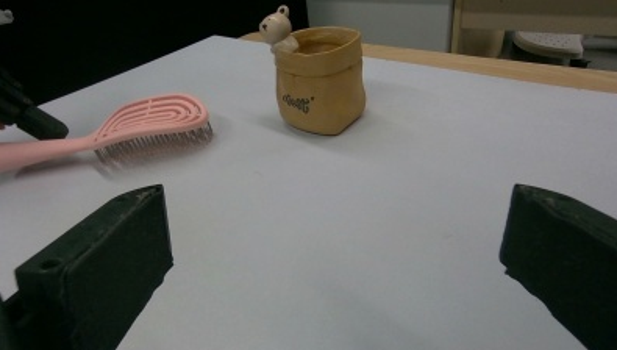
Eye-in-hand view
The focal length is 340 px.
(1) Out of point (606, 7) and point (522, 128), which is closer in?
A: point (522, 128) B: point (606, 7)
Solution: A
(2) Out of point (74, 113) and point (102, 277), which is closer in?
A: point (74, 113) B: point (102, 277)
Solution: B
(3) Out of point (256, 152) and point (467, 280), which is closer in?
A: point (467, 280) B: point (256, 152)
Solution: A
(4) What's the distance from my viewpoint to point (475, 171)?
A: 74 millimetres B: 135 millimetres C: 243 millimetres
Solution: C
(5) Estimate the distance that separates point (102, 277) and point (606, 7).
A: 572 millimetres B: 1483 millimetres C: 2388 millimetres D: 921 millimetres
Solution: B
